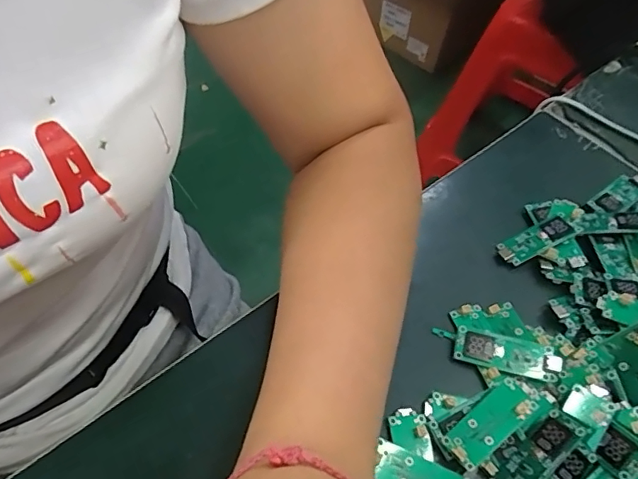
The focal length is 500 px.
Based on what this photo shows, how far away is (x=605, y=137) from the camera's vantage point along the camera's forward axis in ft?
1.280

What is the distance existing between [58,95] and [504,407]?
0.237 metres

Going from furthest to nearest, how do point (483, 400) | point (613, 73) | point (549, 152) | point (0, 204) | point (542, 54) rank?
point (542, 54) → point (613, 73) → point (549, 152) → point (483, 400) → point (0, 204)

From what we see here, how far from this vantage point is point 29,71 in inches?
5.95

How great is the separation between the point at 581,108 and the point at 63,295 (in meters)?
0.392

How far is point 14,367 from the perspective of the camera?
263 mm

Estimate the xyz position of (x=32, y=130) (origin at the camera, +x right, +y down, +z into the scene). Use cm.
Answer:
(-9.3, -3.6, 15.6)

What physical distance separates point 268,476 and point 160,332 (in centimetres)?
23.7

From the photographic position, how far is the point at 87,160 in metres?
0.168

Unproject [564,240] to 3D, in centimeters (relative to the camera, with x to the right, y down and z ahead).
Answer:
(14.7, 0.1, 31.4)

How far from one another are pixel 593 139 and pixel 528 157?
0.055m

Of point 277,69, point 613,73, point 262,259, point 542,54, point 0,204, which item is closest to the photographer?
point 0,204

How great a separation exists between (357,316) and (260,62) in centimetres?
12.3

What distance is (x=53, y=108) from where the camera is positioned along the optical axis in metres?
0.158

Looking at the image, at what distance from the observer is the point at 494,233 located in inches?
13.03

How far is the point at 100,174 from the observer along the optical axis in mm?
175

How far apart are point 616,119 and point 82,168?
391 mm

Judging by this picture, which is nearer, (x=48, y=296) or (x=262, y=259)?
(x=48, y=296)

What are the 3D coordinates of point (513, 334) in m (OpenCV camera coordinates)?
(0.105, 0.052, 0.282)

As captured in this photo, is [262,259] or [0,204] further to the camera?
[262,259]

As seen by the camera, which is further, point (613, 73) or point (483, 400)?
point (613, 73)

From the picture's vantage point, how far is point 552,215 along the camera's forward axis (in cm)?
32.9

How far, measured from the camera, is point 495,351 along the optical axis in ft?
0.899
